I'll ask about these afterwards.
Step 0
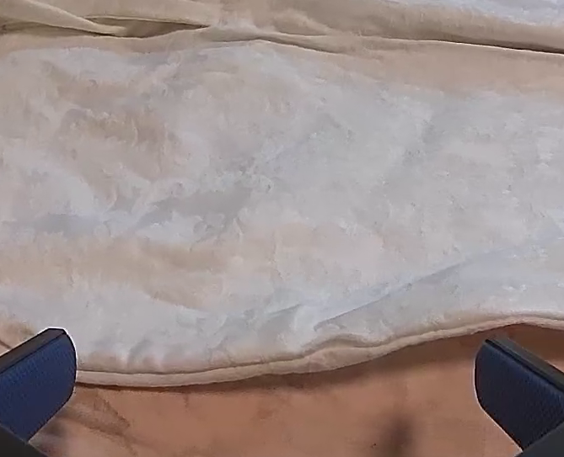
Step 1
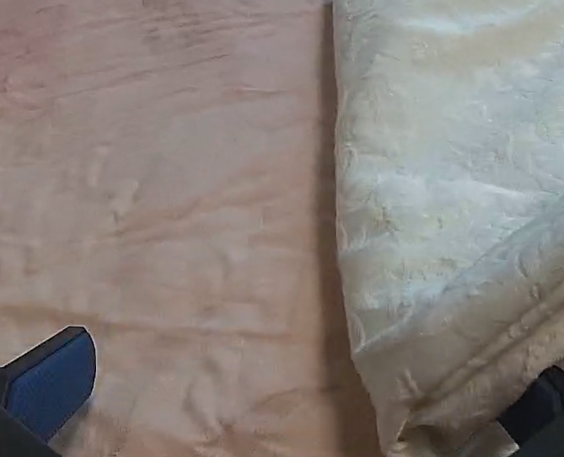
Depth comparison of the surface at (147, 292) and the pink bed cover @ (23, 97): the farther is the pink bed cover @ (23, 97).
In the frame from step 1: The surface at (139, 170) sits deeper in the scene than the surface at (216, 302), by 4.0 cm.
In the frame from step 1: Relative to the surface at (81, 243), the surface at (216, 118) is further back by 4.0 cm.
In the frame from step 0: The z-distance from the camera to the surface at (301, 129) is 28.0 cm.
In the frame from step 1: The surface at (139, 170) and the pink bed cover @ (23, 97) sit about 8.1 cm from each other.
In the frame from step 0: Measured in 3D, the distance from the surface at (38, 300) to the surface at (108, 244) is 3.5 cm.
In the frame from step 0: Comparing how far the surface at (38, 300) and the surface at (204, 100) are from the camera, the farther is the surface at (204, 100).
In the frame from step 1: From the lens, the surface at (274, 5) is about 29.9 cm away.
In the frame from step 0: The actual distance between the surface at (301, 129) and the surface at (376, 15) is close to 9.4 cm.
